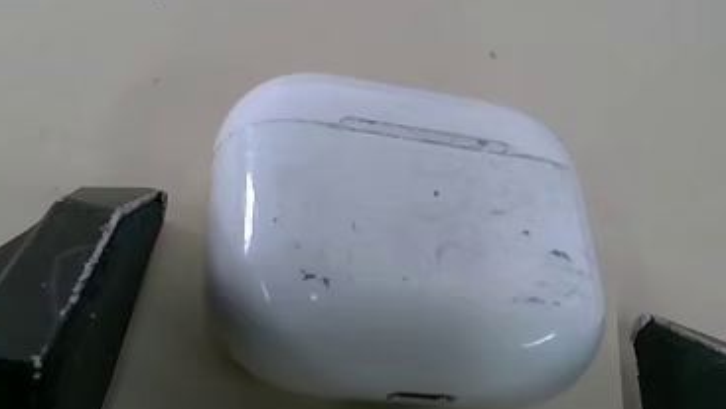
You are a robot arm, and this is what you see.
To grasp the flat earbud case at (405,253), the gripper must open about 4.6cm.
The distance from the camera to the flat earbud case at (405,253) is 8.8cm.
